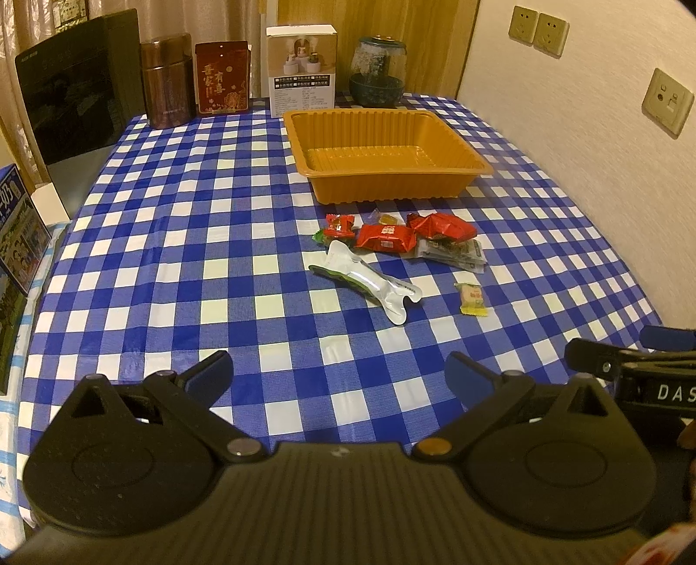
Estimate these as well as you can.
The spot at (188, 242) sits thirty-five centimetres from the camera.
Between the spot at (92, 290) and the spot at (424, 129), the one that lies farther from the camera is the spot at (424, 129).
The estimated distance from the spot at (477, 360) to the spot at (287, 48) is fifty-nine centimetres.
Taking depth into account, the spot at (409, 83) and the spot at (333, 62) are thirty centimetres apart.
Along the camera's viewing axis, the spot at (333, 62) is fifty-three centimetres out.
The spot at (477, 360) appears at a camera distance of twenty-eight centimetres.
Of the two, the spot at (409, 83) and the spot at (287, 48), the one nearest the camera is the spot at (287, 48).
